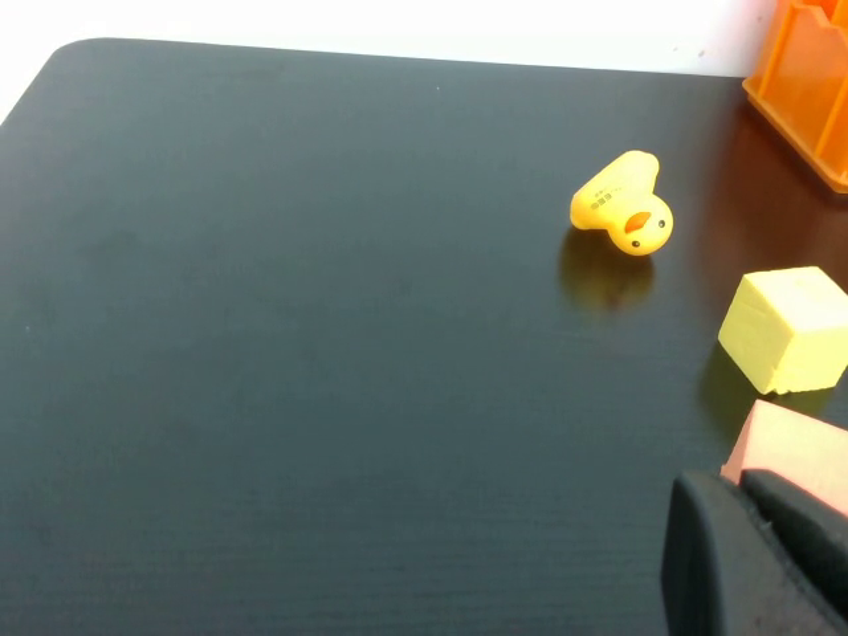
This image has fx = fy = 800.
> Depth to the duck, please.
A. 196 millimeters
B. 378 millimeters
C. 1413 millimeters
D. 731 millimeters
B
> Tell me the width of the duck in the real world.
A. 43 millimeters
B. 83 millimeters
A
